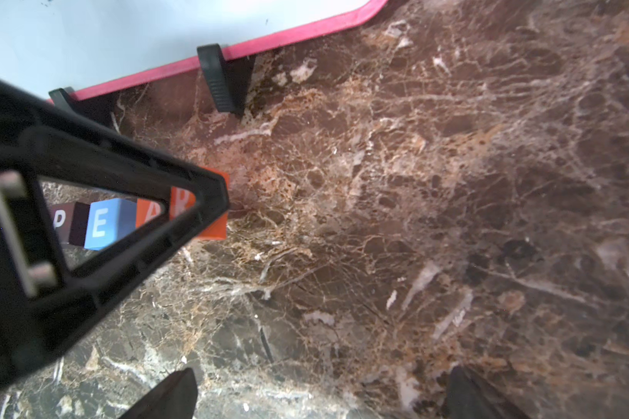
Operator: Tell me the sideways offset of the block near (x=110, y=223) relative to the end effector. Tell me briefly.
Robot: Something like 0.135 meters to the left.
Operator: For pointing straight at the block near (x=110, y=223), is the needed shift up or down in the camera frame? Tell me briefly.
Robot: Up, in the image.
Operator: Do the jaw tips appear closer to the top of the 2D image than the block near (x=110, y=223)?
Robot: No.
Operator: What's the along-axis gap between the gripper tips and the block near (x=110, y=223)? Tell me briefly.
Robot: About 0.091 meters.
